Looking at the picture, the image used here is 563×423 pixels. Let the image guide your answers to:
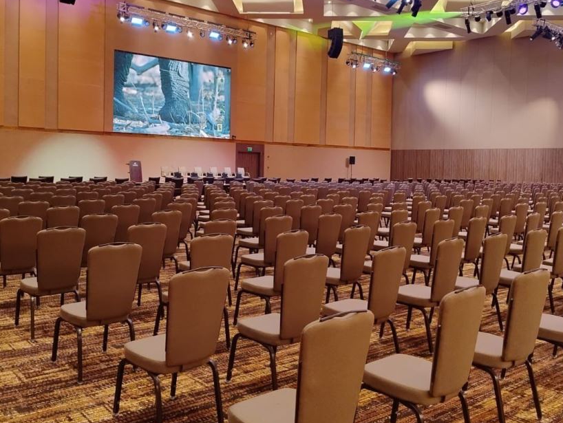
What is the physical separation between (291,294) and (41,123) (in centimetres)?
1670

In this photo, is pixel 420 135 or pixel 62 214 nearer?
pixel 62 214

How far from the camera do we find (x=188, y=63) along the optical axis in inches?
805

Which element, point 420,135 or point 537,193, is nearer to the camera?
point 537,193

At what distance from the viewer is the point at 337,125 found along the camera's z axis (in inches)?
1019

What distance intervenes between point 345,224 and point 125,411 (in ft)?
14.9

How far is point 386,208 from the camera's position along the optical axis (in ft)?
36.5

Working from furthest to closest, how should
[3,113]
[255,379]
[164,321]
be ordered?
[3,113] > [164,321] > [255,379]

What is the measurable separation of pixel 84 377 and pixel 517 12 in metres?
17.1

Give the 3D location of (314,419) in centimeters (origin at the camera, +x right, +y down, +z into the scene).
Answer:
(12, 76, 203)

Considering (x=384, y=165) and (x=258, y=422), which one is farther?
(x=384, y=165)

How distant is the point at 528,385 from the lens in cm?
369

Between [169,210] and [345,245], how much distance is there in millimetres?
2288

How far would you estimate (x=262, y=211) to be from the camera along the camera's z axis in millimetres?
6763

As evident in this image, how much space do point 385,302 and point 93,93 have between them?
55.7 ft

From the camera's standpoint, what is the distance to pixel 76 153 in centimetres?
1832

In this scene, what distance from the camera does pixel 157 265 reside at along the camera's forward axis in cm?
472

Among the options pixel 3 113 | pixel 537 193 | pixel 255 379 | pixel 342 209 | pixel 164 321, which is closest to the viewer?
pixel 255 379

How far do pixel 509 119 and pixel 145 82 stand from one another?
15.5 m

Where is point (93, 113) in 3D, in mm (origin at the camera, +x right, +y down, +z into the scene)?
(-6586, -3420, 18400)

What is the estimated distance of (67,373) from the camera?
3.57 meters

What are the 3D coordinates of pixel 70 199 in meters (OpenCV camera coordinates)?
(-2.94, -0.18, 7.39)

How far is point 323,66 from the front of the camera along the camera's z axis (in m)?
25.1
